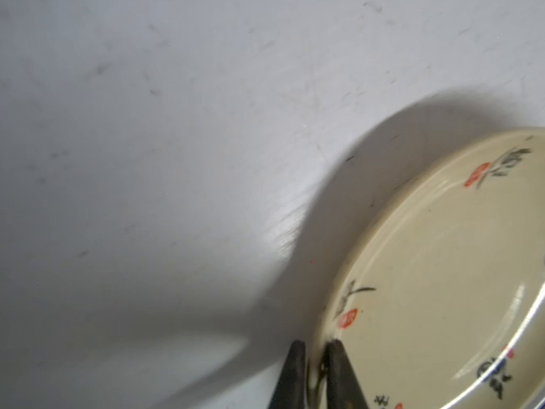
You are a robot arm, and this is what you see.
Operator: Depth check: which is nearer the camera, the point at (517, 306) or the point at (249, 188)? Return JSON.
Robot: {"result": "point at (249, 188)"}
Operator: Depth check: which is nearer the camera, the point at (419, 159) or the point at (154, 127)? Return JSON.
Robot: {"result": "point at (154, 127)"}
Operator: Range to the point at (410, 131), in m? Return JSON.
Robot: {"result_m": 0.084}
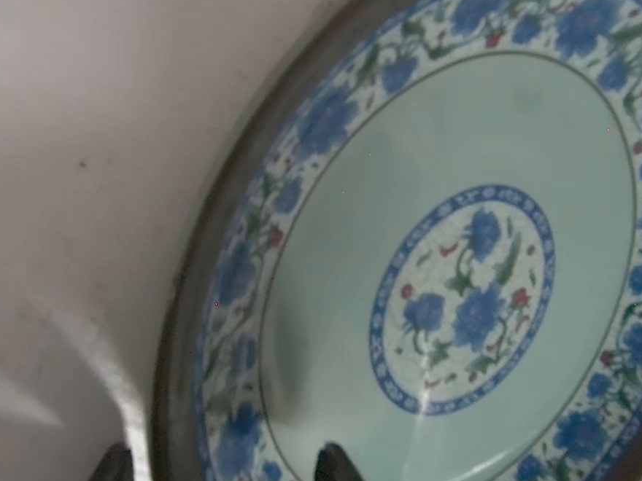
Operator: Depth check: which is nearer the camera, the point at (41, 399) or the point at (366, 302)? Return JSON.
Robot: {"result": "point at (41, 399)"}
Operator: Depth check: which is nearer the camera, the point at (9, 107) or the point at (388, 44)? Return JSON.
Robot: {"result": "point at (9, 107)"}
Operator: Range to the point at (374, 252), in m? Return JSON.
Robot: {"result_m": 0.105}
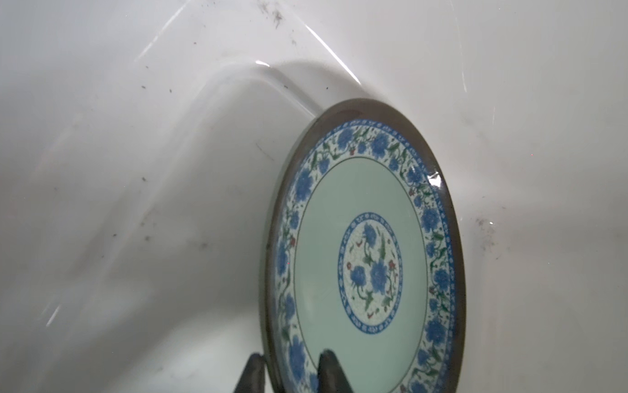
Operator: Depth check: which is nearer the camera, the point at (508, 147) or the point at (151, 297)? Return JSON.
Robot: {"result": "point at (151, 297)"}
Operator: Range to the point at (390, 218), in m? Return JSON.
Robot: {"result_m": 0.169}
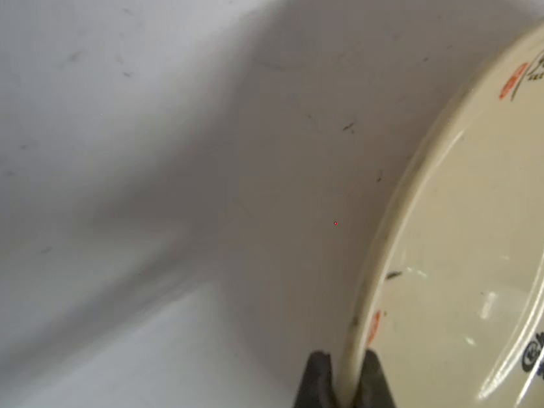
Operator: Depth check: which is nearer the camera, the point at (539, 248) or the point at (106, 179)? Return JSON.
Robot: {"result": "point at (106, 179)"}
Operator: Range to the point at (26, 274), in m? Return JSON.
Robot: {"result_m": 0.107}
